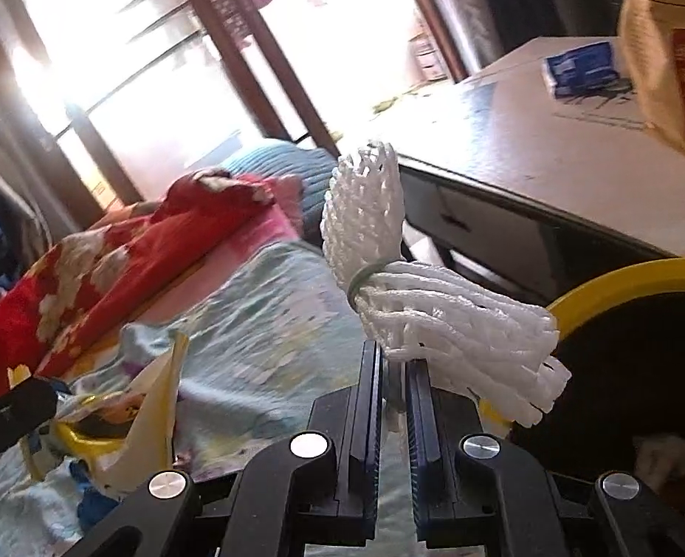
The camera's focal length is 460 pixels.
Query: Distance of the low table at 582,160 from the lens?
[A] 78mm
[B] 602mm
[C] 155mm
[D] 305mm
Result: B
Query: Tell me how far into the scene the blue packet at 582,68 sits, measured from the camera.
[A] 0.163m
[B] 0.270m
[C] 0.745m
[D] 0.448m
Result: C
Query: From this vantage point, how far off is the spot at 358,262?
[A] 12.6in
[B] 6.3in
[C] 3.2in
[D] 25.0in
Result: B
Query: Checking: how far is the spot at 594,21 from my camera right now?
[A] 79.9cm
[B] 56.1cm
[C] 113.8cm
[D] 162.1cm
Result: D
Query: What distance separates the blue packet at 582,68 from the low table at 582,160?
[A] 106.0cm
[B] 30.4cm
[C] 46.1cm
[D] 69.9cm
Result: B
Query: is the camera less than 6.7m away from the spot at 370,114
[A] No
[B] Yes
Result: B
